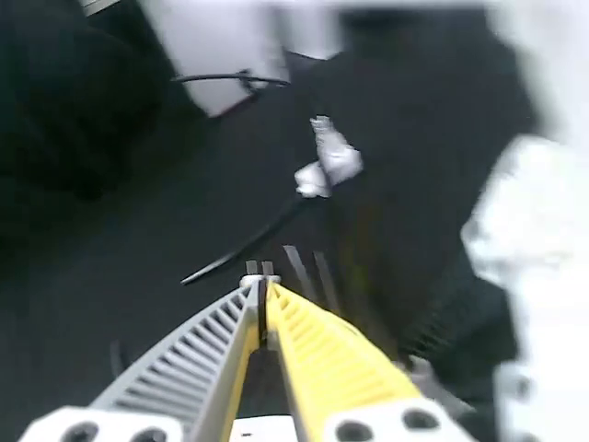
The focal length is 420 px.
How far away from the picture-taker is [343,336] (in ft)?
0.32

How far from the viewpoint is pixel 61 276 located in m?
0.39

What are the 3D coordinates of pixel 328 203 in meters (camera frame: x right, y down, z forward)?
(0.037, -0.011, 0.358)

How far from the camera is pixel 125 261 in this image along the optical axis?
37.6 centimetres

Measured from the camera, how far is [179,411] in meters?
0.08

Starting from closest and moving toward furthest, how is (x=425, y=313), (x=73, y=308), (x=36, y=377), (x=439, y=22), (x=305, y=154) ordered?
1. (x=425, y=313)
2. (x=36, y=377)
3. (x=73, y=308)
4. (x=305, y=154)
5. (x=439, y=22)

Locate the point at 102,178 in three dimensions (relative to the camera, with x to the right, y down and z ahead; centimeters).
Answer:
(-20.4, -4.2, 47.2)

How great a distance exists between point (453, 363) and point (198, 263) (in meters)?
0.21

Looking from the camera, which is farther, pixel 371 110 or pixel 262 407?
pixel 371 110

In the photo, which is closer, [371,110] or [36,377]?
[36,377]

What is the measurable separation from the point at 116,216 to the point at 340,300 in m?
0.26

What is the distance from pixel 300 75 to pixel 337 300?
332mm

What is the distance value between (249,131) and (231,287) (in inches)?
8.23

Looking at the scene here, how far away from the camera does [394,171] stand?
1.188 ft

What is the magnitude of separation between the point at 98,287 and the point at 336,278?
208 mm

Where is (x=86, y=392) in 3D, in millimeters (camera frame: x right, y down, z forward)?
(-137, 123, 292)

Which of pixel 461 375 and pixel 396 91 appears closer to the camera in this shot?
pixel 461 375

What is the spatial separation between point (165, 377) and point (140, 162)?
0.44 meters

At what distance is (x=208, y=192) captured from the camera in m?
0.41

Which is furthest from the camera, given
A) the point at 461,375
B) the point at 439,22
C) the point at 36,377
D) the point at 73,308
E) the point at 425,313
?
the point at 439,22

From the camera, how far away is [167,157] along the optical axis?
47.7 cm

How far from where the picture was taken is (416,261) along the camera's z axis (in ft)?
0.97

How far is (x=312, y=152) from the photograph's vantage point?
41.2 cm
